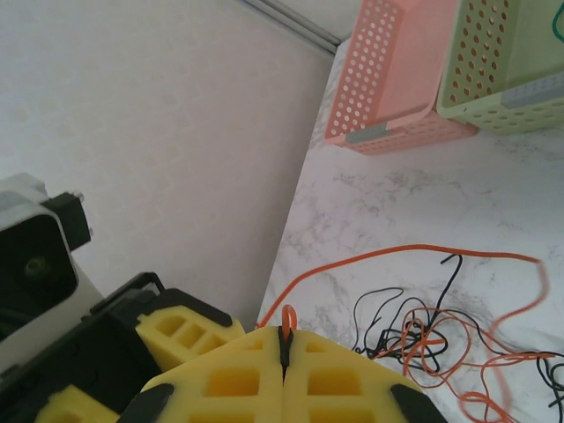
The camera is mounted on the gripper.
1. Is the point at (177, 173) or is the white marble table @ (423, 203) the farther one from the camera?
the point at (177, 173)
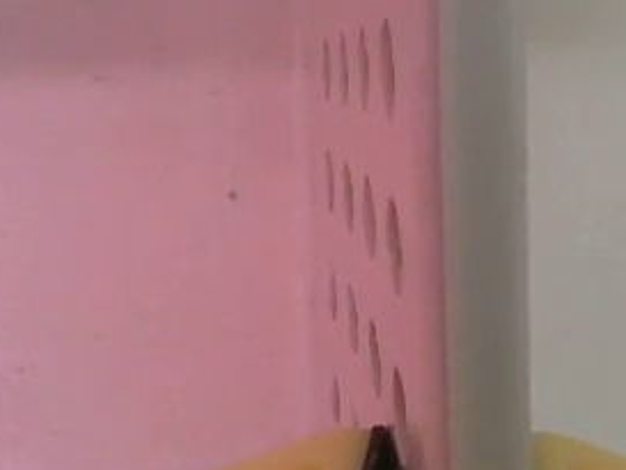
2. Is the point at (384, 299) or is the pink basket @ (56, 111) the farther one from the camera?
the pink basket @ (56, 111)
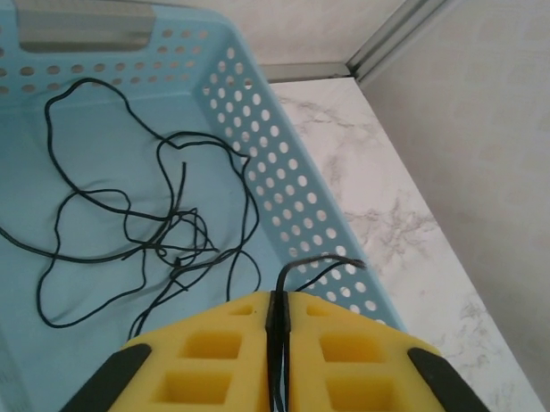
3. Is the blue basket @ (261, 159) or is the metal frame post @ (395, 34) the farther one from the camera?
the metal frame post
